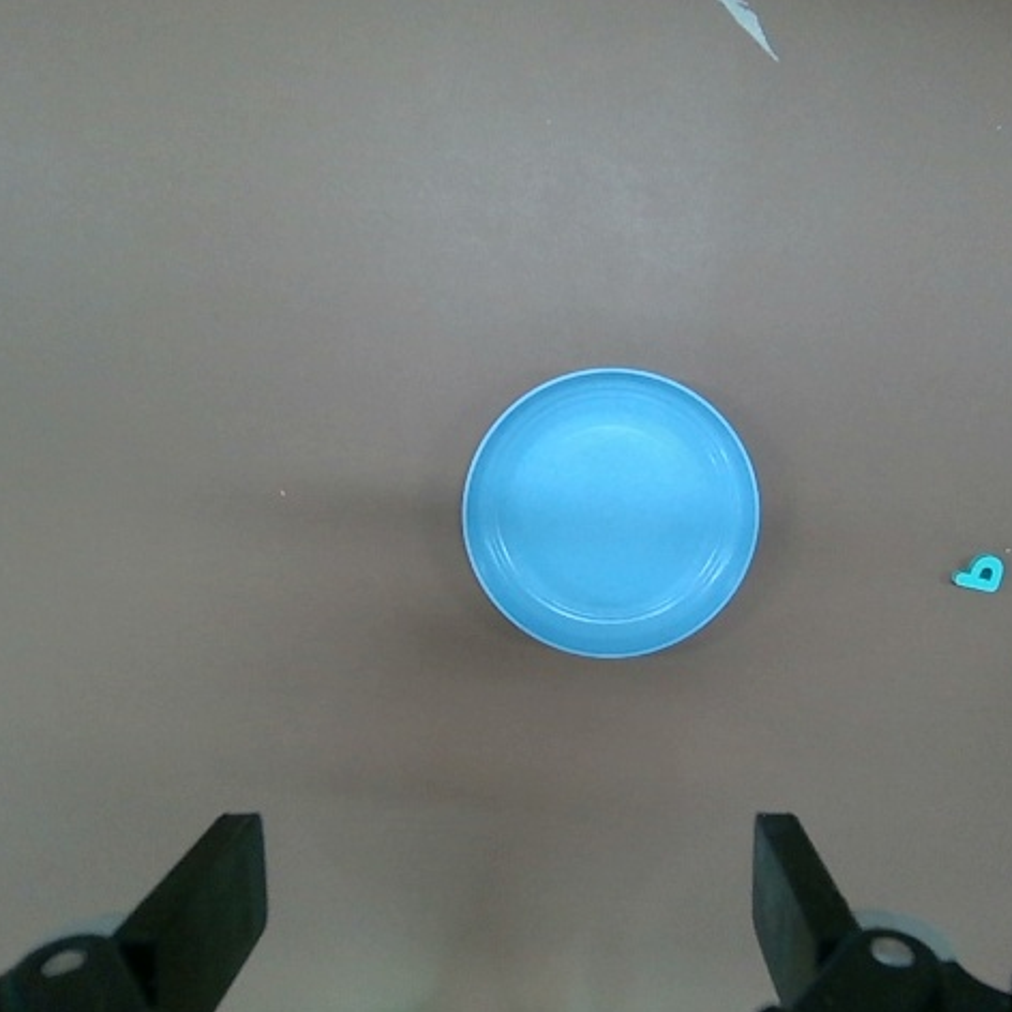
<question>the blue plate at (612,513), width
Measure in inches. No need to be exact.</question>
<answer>~8 in</answer>
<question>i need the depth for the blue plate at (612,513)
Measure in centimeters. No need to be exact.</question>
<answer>~57 cm</answer>
